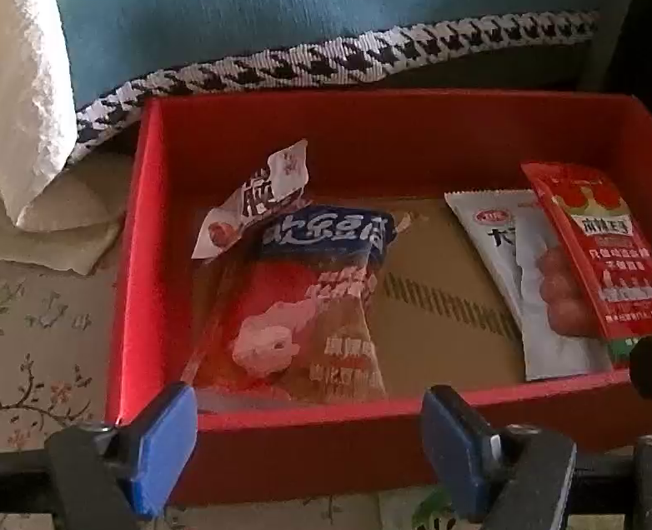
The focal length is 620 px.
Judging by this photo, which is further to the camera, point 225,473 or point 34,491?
point 225,473

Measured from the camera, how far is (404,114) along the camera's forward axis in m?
0.324

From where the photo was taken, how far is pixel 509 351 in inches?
11.42

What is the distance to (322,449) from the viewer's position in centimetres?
20.3

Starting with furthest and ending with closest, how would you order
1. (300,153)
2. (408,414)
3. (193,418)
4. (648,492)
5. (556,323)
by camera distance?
1. (300,153)
2. (556,323)
3. (408,414)
4. (193,418)
5. (648,492)

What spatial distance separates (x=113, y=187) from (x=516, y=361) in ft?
0.766

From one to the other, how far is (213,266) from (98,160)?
0.103 metres

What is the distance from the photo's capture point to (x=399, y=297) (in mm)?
310

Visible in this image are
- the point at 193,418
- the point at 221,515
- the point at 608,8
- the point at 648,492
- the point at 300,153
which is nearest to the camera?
the point at 648,492

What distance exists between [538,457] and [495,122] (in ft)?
0.897

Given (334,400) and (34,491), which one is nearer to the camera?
(34,491)

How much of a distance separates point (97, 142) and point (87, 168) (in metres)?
0.038

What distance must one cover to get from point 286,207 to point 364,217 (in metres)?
0.041

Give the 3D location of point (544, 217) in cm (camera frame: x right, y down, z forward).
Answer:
(12.3, -2.6, 33.3)

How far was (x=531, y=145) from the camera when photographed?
34.9 cm

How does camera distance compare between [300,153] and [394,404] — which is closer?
[394,404]

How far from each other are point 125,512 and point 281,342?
0.180m

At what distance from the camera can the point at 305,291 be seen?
0.268 m

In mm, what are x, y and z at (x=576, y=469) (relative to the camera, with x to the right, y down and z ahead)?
(42, 34, 94)

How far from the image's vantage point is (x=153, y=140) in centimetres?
28.7

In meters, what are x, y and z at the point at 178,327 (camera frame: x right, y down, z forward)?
(-0.068, 0.029, 0.280)

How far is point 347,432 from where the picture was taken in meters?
0.196

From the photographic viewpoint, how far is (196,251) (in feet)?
0.953
